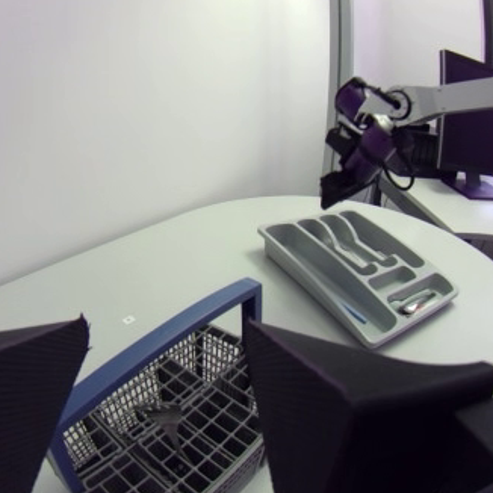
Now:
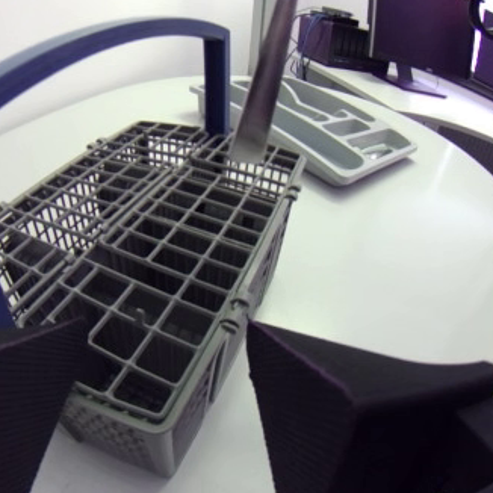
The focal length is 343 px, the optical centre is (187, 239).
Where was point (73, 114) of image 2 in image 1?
[154, 239]
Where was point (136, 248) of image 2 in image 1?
[173, 439]
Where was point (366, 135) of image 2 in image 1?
[409, 286]
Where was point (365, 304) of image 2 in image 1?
hidden
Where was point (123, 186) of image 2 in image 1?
[173, 386]
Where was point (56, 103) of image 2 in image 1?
[140, 223]
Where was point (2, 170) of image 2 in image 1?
[88, 295]
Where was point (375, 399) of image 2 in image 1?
on the gripper
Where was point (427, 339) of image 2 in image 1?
out of view
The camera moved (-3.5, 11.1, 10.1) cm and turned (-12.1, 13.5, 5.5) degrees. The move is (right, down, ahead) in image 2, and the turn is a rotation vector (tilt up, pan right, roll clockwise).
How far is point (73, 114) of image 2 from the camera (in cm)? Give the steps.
Same point in image 1: (154, 239)
Lens distortion: too large to triangulate
Depth by eye ~ 64.7 cm
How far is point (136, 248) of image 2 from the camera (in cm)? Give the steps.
Same point in image 1: (173, 439)
Lens distortion: too large to triangulate
Depth by eye ~ 17.6 cm
